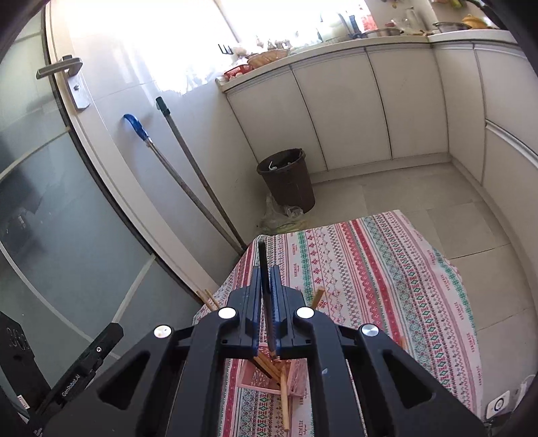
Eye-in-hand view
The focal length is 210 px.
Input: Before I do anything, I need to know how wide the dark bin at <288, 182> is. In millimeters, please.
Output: 216 millimeters.
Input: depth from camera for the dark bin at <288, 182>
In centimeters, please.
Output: 97.5 centimeters.
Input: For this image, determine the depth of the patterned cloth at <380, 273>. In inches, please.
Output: 14.5 inches.
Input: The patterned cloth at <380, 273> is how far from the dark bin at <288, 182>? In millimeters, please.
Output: 685 millimeters.
